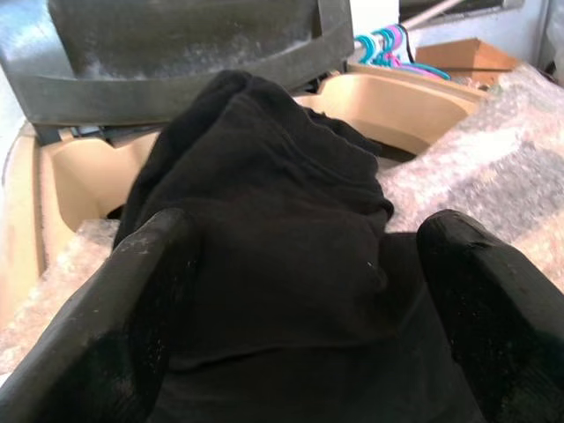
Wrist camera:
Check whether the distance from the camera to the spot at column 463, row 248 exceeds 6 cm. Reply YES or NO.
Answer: YES
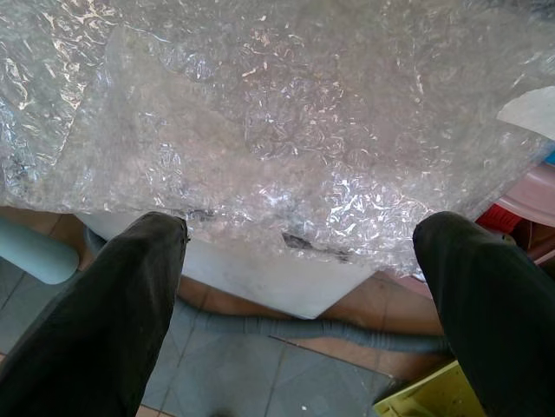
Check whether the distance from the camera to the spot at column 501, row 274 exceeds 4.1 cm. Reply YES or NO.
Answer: YES
